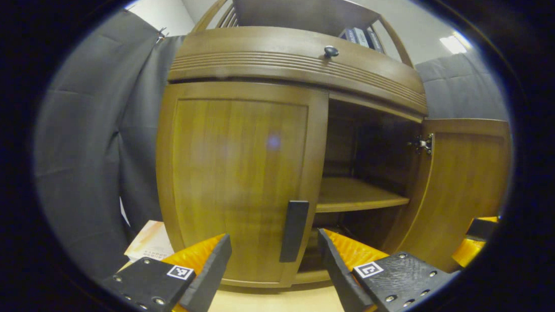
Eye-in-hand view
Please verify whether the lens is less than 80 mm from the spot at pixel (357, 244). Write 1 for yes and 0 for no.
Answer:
0
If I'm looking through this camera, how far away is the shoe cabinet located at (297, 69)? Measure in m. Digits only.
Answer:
0.235
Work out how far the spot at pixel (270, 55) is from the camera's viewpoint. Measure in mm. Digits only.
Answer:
229
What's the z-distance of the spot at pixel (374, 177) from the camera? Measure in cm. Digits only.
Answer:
48.6
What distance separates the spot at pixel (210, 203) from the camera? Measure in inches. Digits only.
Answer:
9.7
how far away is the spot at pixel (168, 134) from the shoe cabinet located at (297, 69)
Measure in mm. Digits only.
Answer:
252
